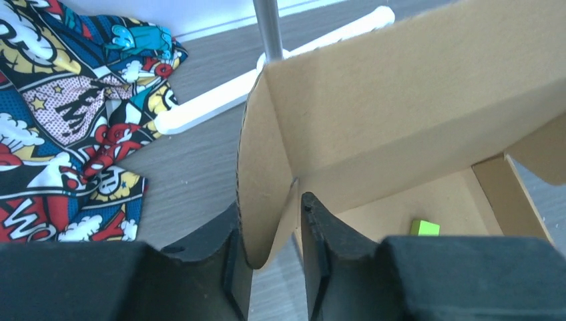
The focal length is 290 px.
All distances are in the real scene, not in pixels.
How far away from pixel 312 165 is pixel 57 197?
363 millimetres

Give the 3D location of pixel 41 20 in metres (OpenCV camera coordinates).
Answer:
(-0.296, -0.174, 0.351)

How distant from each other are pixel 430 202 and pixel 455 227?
0.04m

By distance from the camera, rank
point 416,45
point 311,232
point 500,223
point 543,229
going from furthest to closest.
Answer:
point 500,223
point 543,229
point 416,45
point 311,232

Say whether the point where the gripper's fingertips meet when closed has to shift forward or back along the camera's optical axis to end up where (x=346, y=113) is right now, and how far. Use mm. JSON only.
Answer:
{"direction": "back", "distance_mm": 24}

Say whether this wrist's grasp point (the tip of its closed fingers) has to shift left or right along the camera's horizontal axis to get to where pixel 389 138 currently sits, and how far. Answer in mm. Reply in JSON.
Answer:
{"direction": "right", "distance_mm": 55}

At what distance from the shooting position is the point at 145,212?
1.277 feet

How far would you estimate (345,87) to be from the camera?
11.8 cm

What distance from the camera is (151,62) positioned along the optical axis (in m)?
0.43

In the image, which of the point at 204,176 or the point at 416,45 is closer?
the point at 416,45

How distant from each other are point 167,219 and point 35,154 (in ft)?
0.58

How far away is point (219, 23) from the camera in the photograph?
475 mm

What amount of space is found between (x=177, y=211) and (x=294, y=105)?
322mm

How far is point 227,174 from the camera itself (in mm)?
401

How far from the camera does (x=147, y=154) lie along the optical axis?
1.349 feet

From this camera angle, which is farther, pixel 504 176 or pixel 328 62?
pixel 504 176

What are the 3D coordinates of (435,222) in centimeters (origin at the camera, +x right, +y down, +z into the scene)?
(19.9, 7.8, 37.3)

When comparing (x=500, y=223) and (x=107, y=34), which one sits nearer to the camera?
(x=500, y=223)

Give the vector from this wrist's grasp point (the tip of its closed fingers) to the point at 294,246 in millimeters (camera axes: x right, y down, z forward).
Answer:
(18, 91, 225)

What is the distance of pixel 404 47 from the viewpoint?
116 millimetres

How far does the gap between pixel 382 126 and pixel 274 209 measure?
0.209ft

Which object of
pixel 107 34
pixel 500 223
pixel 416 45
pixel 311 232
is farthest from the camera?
pixel 107 34

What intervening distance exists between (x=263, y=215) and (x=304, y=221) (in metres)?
0.02

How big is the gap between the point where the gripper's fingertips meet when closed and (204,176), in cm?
27.3

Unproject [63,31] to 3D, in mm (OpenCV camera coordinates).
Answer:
(-285, -170, 371)

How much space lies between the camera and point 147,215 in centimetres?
38.8

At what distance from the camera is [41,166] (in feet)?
1.13
